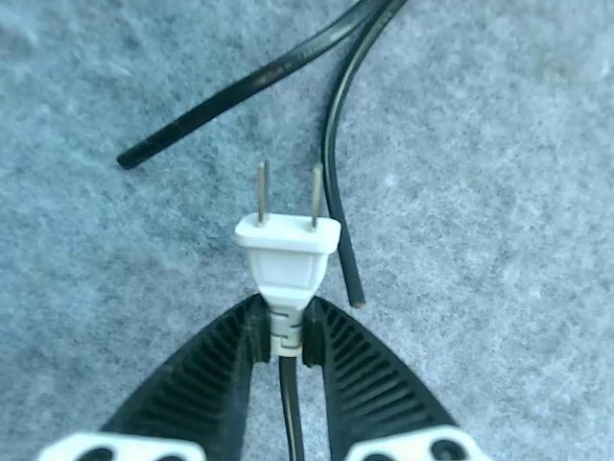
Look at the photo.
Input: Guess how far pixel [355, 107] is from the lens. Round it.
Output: Approximately 14cm.
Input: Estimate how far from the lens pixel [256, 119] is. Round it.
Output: Approximately 13cm.
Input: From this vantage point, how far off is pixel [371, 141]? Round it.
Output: Approximately 14cm.
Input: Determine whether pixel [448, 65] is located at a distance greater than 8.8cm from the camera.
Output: Yes.
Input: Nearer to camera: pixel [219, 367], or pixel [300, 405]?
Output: Pixel [219, 367].
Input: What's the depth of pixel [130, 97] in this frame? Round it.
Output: Approximately 13cm.
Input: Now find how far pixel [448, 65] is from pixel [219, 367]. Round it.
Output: Approximately 11cm.
